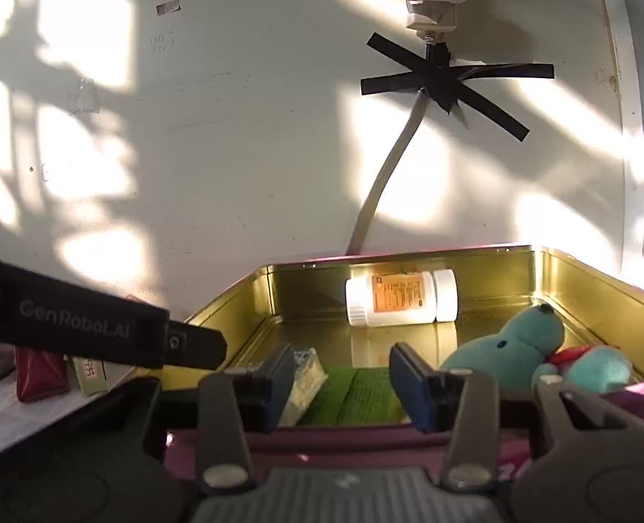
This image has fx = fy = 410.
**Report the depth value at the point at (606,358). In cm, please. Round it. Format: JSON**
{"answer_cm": 15}

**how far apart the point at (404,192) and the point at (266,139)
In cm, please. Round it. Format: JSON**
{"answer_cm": 17}

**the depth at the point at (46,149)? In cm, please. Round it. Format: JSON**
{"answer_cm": 46}

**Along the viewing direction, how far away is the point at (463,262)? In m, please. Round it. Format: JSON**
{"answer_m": 0.42}

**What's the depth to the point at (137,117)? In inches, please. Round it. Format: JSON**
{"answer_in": 18}

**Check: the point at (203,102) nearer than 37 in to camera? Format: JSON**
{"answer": true}

